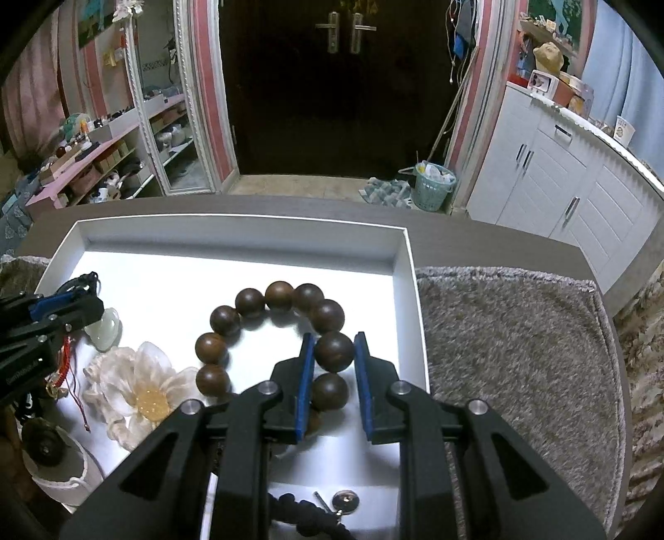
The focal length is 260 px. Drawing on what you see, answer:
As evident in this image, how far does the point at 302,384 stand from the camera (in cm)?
8.5

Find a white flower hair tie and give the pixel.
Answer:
[137, 386]

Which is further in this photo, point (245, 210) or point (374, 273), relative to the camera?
point (245, 210)

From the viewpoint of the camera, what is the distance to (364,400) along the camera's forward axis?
0.254ft

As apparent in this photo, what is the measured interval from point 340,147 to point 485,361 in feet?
5.383

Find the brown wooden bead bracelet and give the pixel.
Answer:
(279,295)

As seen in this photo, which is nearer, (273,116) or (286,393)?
(286,393)

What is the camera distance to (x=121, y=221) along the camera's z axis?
0.565 ft

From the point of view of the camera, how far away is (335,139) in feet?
4.871

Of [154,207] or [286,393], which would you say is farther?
[154,207]

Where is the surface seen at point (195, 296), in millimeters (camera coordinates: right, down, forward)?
(-99, 17, 166)

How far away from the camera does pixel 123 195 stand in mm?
1117

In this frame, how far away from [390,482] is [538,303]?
7.62 inches

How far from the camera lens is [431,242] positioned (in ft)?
0.708

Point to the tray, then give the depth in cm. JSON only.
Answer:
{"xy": [409, 266], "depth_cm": 15.1}

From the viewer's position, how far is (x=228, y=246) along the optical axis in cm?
18.7

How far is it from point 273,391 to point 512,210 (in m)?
1.242

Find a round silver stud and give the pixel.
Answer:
(347, 501)

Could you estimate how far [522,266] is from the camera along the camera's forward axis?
8.07 inches

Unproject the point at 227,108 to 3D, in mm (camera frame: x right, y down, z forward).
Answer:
(-682, -1061, 1303)

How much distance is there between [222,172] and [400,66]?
1.289 metres
